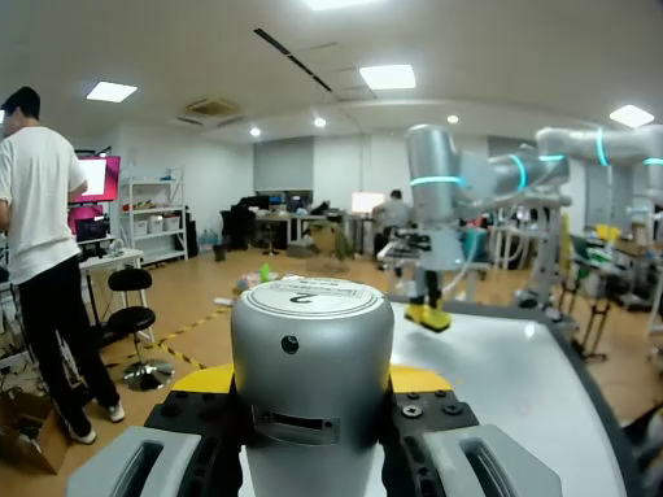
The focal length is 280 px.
- the surface at (205, 306) depth value: 2.6 m
- the surface at (271, 178) vs the surface at (505, 270) nearer camera: The surface at (505, 270)
- farther item, the surface at (530, 384) vs the surface at (537, 161): The surface at (537, 161)
- camera-to-surface at (388, 171) distance: 4.8 m
- distance camera to the surface at (323, 121): 4.5 m
- the surface at (537, 161)–the surface at (530, 384) distance: 0.6 m
- the surface at (323, 121) ↔ the surface at (505, 270) distance: 4.1 m
- direct distance the surface at (271, 178)–the surface at (388, 171): 2.5 m
